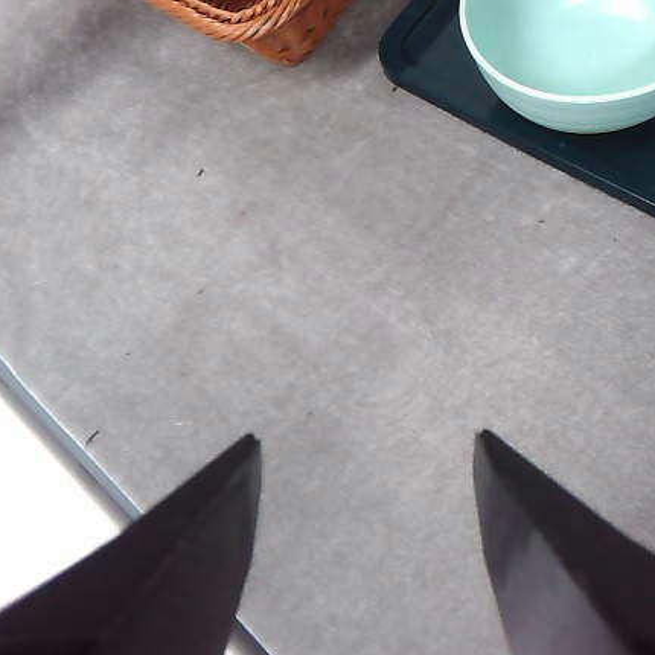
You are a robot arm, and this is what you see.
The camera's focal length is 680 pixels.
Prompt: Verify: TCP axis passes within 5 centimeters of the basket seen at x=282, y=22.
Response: no

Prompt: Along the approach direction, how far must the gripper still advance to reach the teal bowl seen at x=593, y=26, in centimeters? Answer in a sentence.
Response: Measured along the approach axis, the fingertips are short of the teal bowl seen at x=593, y=26 by 27.7 centimeters.

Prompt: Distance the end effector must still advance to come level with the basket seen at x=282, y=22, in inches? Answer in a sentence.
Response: The gripper's remaining advance to be level with the basket seen at x=282, y=22 is 10.7 inches.

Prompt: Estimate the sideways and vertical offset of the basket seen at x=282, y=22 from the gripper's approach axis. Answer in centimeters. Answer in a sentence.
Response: Aligning the claw with the basket seen at x=282, y=22 in the gripper's frame takes 4.2 centimeters left and 7.3 centimeters up.

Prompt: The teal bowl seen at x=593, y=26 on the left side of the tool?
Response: no

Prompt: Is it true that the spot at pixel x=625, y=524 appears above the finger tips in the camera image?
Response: No.

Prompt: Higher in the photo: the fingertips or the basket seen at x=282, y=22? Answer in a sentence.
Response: The basket seen at x=282, y=22 is higher in the photo.

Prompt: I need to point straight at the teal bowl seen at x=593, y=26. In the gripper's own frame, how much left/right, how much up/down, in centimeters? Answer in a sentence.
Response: To center the teal bowl seen at x=593, y=26 on the tool axis, the gripper moves 11.8 centimeters right and 7.0 centimeters up.

